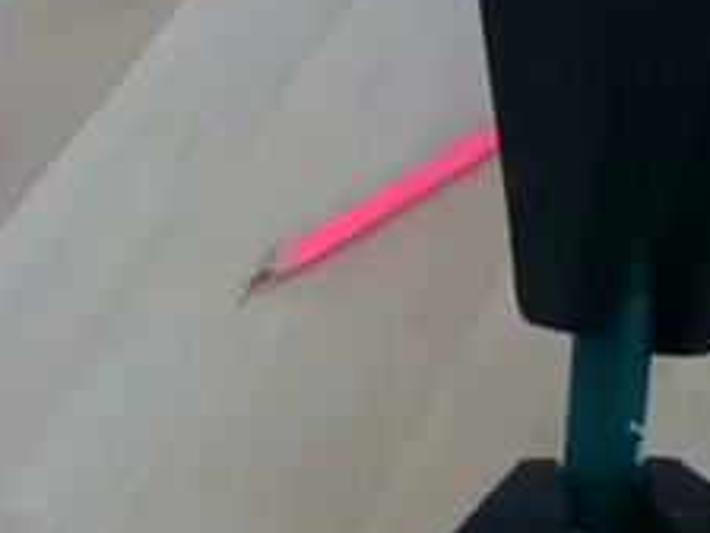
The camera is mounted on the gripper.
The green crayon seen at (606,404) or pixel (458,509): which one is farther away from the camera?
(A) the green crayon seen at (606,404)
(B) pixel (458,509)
B
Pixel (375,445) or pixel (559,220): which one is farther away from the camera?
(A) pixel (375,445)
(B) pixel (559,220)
A
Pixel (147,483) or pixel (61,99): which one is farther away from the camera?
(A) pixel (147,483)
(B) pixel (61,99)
B
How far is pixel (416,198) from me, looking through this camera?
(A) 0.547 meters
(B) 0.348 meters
B
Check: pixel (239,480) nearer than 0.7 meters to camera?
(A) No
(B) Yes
B
